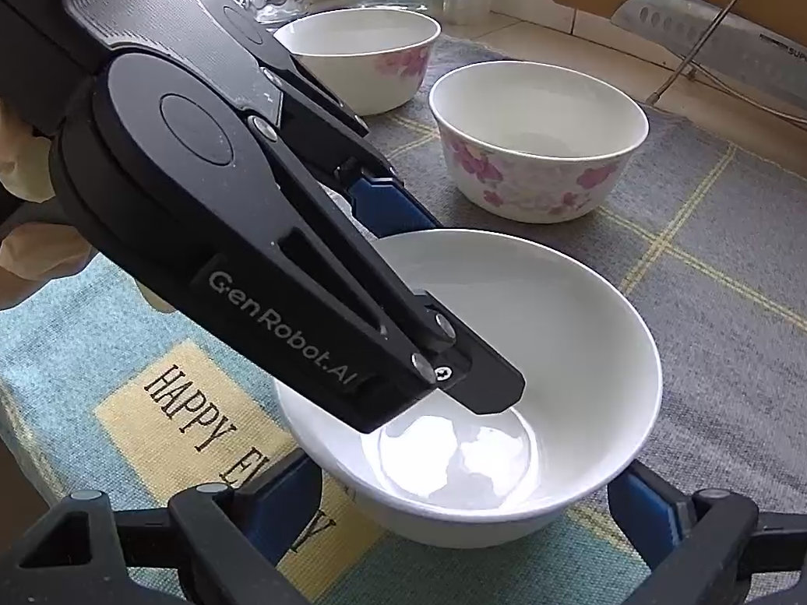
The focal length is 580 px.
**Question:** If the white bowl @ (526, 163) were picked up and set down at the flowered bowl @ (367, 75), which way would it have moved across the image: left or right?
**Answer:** left

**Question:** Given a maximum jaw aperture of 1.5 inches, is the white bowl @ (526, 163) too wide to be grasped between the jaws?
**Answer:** yes

